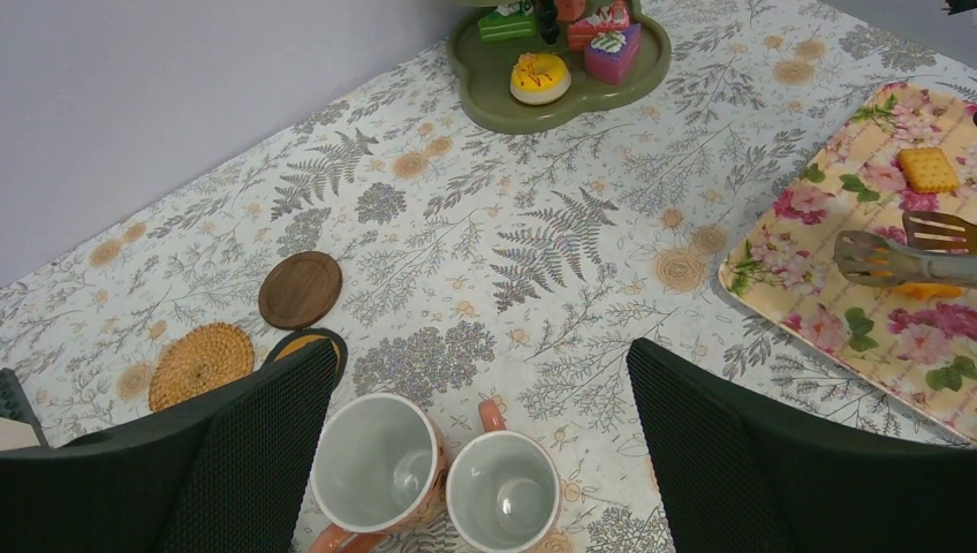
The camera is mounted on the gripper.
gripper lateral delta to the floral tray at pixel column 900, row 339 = 309 millimeters to the right
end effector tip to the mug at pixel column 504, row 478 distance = 237 millimeters
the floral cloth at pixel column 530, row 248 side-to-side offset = 40 millimeters to the right
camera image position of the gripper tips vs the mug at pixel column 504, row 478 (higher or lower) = higher
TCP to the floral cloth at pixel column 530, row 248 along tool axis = 250 millimeters
